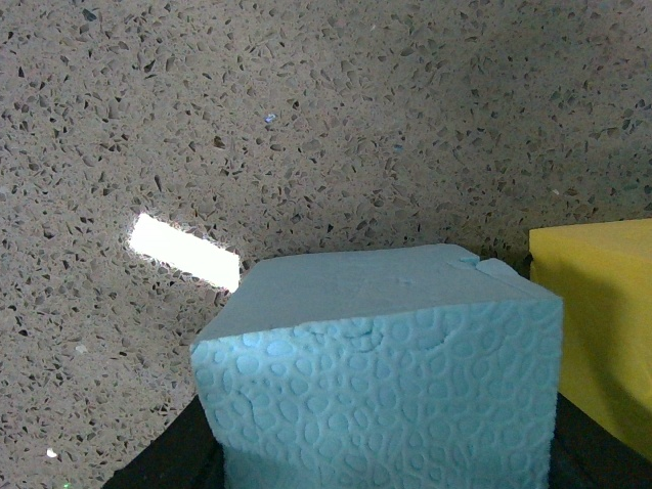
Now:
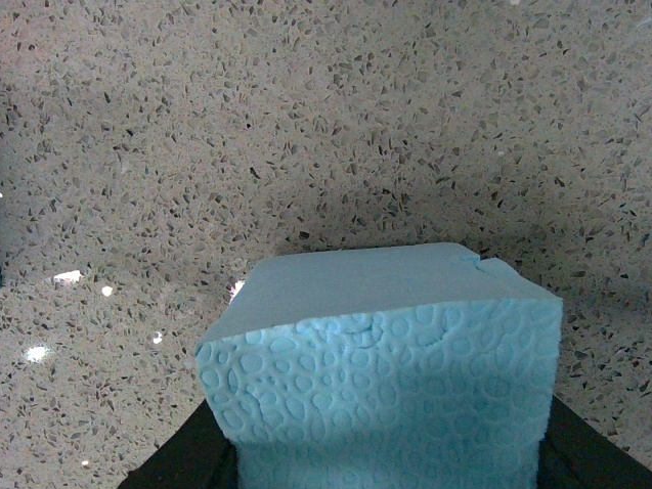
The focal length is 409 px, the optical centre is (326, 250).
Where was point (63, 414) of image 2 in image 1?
out of view
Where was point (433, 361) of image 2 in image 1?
moved
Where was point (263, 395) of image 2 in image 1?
moved
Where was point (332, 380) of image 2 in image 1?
moved
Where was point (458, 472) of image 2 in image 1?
moved
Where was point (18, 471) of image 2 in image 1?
out of view
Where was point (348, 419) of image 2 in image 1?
moved
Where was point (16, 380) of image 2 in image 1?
out of view
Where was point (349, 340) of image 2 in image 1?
moved
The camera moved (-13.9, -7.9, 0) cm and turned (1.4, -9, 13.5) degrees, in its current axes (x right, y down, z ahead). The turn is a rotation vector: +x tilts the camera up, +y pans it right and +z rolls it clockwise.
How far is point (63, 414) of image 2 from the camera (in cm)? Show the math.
Same point in image 1: out of view, so can't triangulate
Estimated depth ~ 14.8 cm
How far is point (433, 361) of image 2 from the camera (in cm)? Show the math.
Same point in image 1: it moved, so can't triangulate
Estimated depth ~ 6.3 cm
